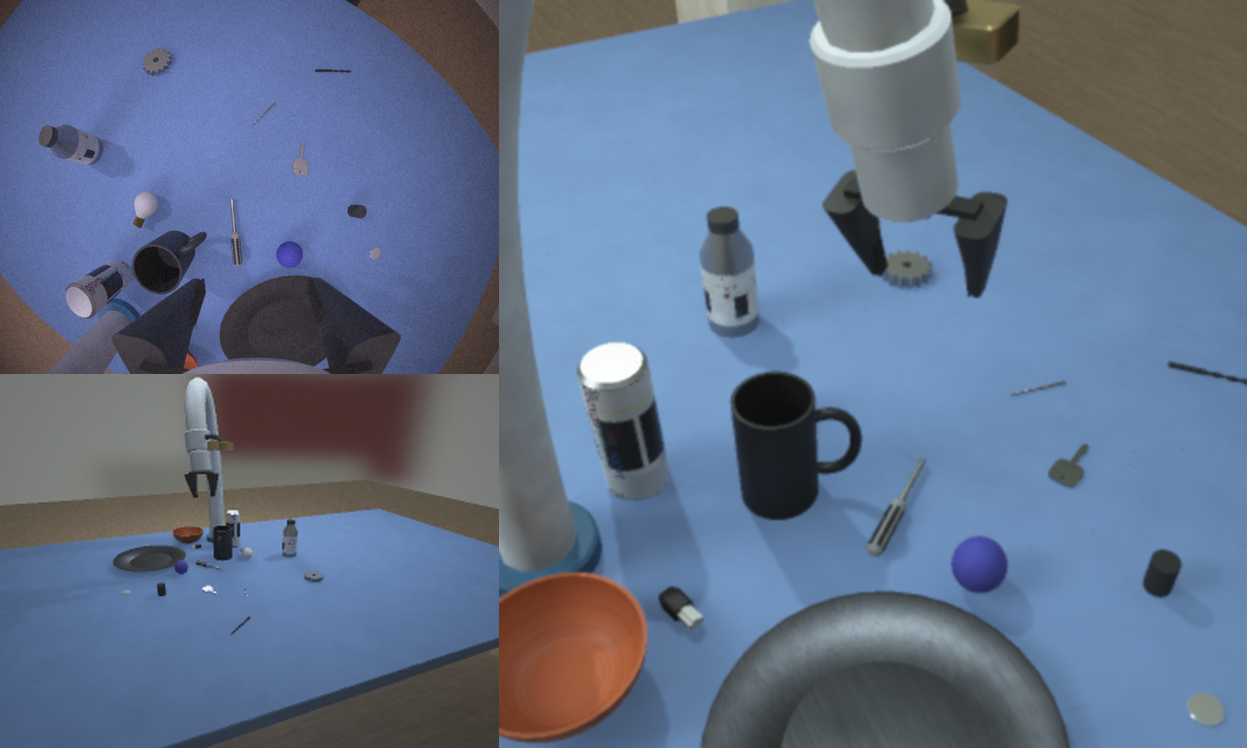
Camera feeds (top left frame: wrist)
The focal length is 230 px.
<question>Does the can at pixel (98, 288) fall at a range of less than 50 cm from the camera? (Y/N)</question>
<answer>Y.</answer>
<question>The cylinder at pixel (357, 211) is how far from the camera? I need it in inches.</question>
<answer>13.8 in.</answer>
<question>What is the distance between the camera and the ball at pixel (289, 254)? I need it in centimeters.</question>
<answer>32.7 cm.</answer>
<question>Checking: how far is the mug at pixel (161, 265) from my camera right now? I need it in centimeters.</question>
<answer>33.2 cm.</answer>
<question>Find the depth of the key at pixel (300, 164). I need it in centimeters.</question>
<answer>37.2 cm.</answer>
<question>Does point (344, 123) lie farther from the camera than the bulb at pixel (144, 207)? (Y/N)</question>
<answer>Y.</answer>
